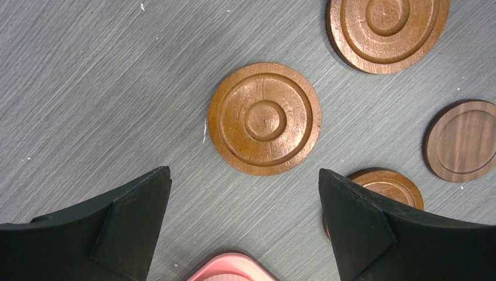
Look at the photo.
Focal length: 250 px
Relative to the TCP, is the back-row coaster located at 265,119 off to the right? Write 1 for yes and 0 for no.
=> 1
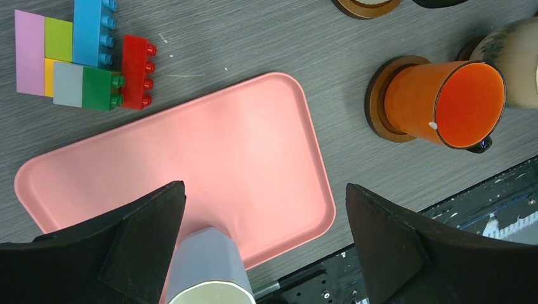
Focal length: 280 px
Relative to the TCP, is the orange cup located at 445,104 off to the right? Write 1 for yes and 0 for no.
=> 1
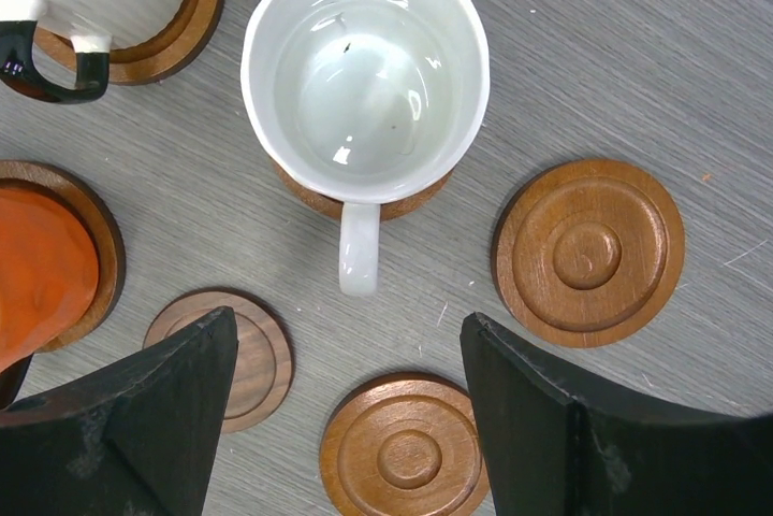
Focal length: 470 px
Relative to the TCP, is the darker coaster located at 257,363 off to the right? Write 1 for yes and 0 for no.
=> 0
